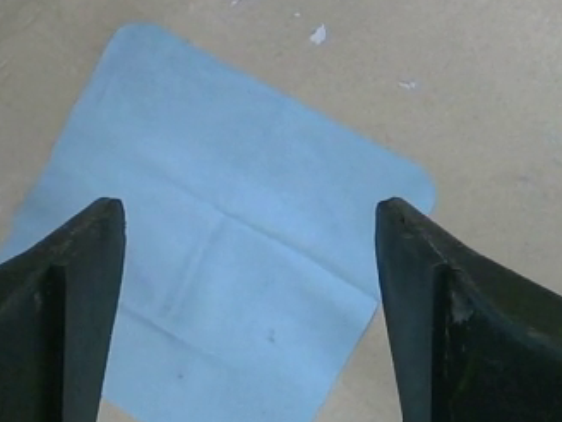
Input: Is the blue cloth at (211, 253) in excess of 7 in from the lens?
Output: Yes
Input: Is the spot at pixel (280, 120) in excess of 4.6 in from the lens?
Output: Yes
Input: Is the spot at pixel (302, 386) in excess of 5 in from the lens?
Output: Yes
Input: Is the spot at pixel (382, 81) in excess of 4 in from the lens?
Output: Yes
Input: Is the spot at pixel (103, 81) in excess of 4.8 in from the lens?
Output: Yes
Input: Is the spot at pixel (482, 79) in excess of 4 in from the lens?
Output: Yes
